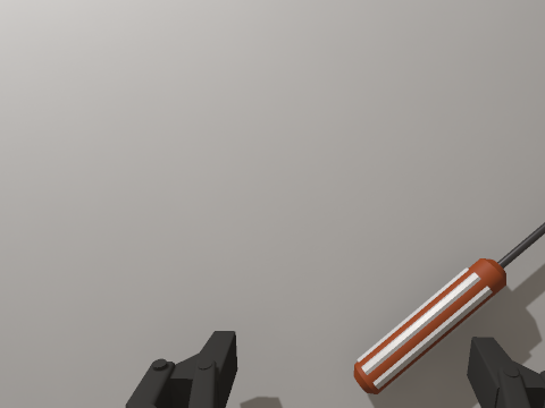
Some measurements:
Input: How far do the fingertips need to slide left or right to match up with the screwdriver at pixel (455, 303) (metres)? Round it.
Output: Best guess: 0.04 m to the right.
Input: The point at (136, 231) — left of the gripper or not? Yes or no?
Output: yes
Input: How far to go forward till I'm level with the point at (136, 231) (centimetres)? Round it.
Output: About 3 cm, forward only.
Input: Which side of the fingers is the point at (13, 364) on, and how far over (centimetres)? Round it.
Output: Looks like 14 cm to the left.
